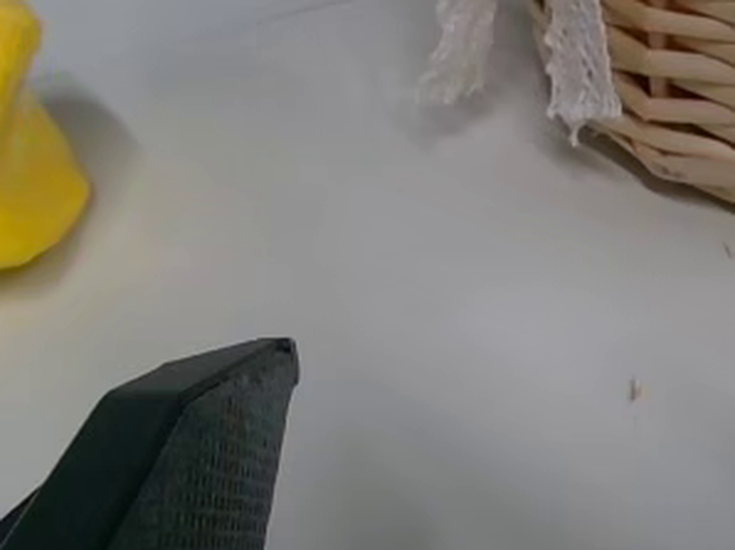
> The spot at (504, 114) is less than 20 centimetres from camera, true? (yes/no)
no
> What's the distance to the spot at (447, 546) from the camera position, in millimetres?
148 millimetres
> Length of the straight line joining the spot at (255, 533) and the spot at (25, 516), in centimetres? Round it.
3 centimetres
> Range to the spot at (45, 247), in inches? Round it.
9 inches
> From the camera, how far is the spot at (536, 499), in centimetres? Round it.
15 centimetres
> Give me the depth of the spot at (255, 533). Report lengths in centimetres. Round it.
9 centimetres
